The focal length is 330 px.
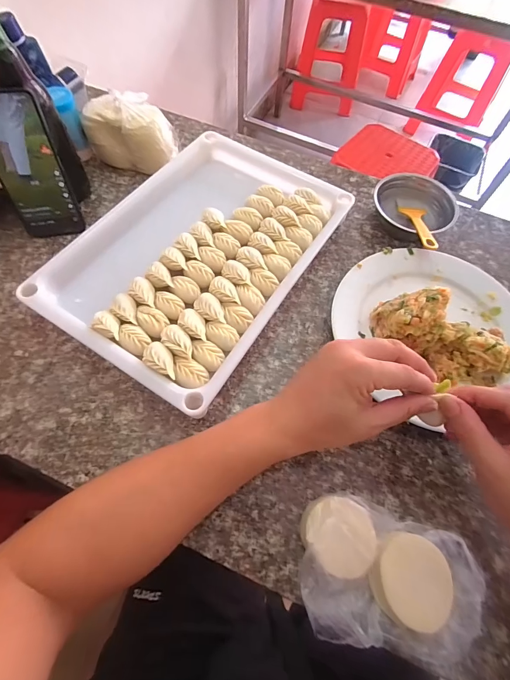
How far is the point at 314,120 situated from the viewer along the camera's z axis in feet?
6.245

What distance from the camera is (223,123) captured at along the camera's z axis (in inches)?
57.16

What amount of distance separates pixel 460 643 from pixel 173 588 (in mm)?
342

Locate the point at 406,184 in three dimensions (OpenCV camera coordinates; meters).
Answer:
(0.227, -0.234, 0.503)

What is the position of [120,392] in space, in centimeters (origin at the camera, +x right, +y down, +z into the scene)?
(-15.3, 6.0, 38.1)

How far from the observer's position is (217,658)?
0.400 m

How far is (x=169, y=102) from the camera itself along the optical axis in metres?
1.036

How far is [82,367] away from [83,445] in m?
0.089

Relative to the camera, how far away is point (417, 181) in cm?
49.7

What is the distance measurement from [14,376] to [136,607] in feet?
1.130

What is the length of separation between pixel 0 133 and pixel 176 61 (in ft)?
2.965

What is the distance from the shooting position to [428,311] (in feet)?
1.221

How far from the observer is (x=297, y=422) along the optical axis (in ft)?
0.928

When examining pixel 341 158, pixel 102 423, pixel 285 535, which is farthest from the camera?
pixel 341 158

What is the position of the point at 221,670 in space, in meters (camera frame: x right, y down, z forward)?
(-0.039, 0.388, 0.392)

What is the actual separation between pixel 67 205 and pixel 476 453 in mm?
543

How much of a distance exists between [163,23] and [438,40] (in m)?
1.913

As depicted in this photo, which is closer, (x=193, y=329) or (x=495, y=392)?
(x=495, y=392)

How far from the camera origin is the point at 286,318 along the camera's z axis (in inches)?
17.19

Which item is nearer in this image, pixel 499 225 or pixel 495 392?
pixel 495 392

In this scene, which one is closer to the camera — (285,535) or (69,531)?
(69,531)

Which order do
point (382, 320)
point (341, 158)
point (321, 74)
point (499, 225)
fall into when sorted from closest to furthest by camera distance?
point (382, 320) → point (499, 225) → point (341, 158) → point (321, 74)

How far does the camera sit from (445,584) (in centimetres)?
29.1
